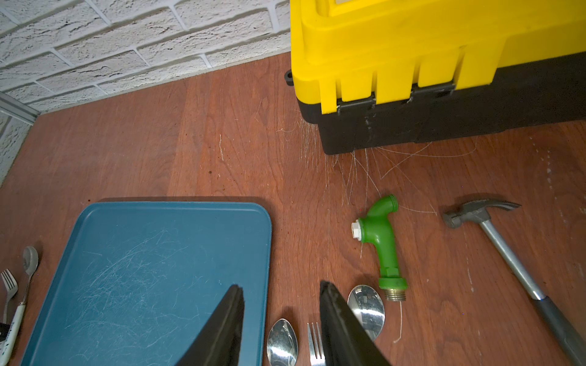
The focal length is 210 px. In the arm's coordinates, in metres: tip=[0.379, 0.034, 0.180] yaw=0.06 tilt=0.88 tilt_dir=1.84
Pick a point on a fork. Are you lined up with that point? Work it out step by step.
Fork: at (316, 351)
Spot straight below the gripper: (319, 281)
Error right in the picture: about -0.007 m
Error up in the picture: about -0.064 m
Picture right, in the arm's axes = (cos(yaw), sin(yaw)) = (cos(0.06), sin(0.06)) = (0.998, 0.060)
Picture up, in the arm's axes = (-sin(yaw), cos(yaw)) = (-0.060, 0.998)
Move = error right * picture right + error up * picture up = -0.007 * (0.998, 0.060) + (-0.064) * (-0.060, 0.998) = (-0.003, -0.064) m
New position = tip + move = (0.379, 0.034) + (-0.003, -0.064) = (0.376, -0.030) m
Distance to move = sqrt((-0.003)^2 + (-0.064)^2) = 0.064 m
Lined up (within 0.02 m)? 0.064 >= 0.02, so no
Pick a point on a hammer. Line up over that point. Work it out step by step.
Hammer: at (473, 211)
Spot straight below the gripper: (319, 281)
Error right in the picture: about 0.164 m
Error up in the picture: about 0.066 m
Picture right, in the arm's axes = (cos(yaw), sin(yaw)) = (cos(0.06), sin(0.06)) = (0.998, 0.060)
Picture up, in the arm's axes = (-sin(yaw), cos(yaw)) = (-0.060, 0.998)
Move = error right * picture right + error up * picture up = 0.164 * (0.998, 0.060) + 0.066 * (-0.060, 0.998) = (0.160, 0.076) m
New position = tip + move = (0.379, 0.034) + (0.160, 0.076) = (0.539, 0.110) m
Distance to move = sqrt(0.160^2 + 0.076^2) = 0.177 m
Lined up already (within 0.02 m)? 0.177 >= 0.02, so no
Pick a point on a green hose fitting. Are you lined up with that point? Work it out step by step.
Green hose fitting: at (371, 227)
Spot straight below the gripper: (319, 281)
Error right in the picture: about 0.062 m
Error up in the picture: about 0.052 m
Picture right, in the arm's axes = (cos(yaw), sin(yaw)) = (cos(0.06), sin(0.06)) = (0.998, 0.060)
Picture up, in the arm's axes = (-sin(yaw), cos(yaw)) = (-0.060, 0.998)
Move = error right * picture right + error up * picture up = 0.062 * (0.998, 0.060) + 0.052 * (-0.060, 0.998) = (0.059, 0.056) m
New position = tip + move = (0.379, 0.034) + (0.059, 0.056) = (0.438, 0.090) m
Distance to move = sqrt(0.059^2 + 0.056^2) = 0.081 m
Lined up (within 0.02 m)? 0.081 >= 0.02, so no
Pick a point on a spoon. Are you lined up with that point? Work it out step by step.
Spoon: at (281, 342)
Spot straight below the gripper: (319, 281)
Error right in the picture: about -0.042 m
Error up in the picture: about -0.055 m
Picture right, in the arm's axes = (cos(yaw), sin(yaw)) = (cos(0.06), sin(0.06)) = (0.998, 0.060)
Picture up, in the arm's axes = (-sin(yaw), cos(yaw)) = (-0.060, 0.998)
Move = error right * picture right + error up * picture up = -0.042 * (0.998, 0.060) + (-0.055) * (-0.060, 0.998) = (-0.039, -0.057) m
New position = tip + move = (0.379, 0.034) + (-0.039, -0.057) = (0.340, -0.023) m
Distance to move = sqrt((-0.039)^2 + (-0.057)^2) = 0.069 m
Lined up (within 0.02 m)? 0.069 >= 0.02, so no
